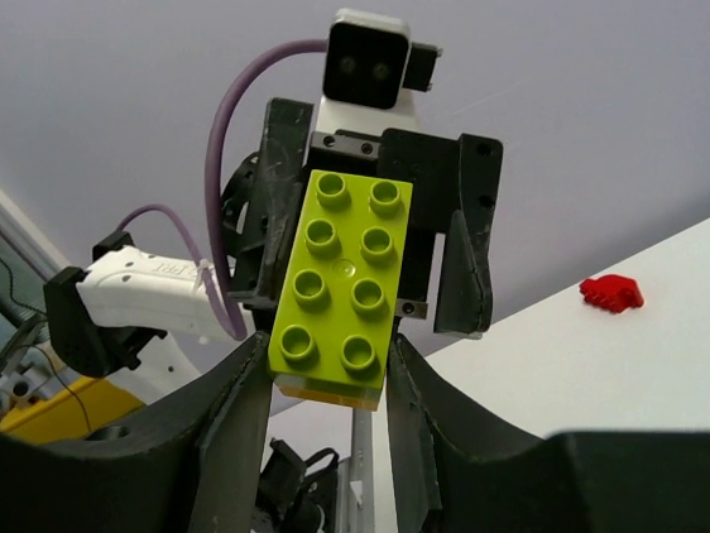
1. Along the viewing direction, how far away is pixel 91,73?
68.9cm
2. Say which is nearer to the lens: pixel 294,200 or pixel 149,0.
Pixel 294,200
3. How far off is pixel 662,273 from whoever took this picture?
68.7cm
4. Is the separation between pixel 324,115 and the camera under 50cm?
Yes
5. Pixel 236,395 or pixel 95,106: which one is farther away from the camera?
Pixel 95,106
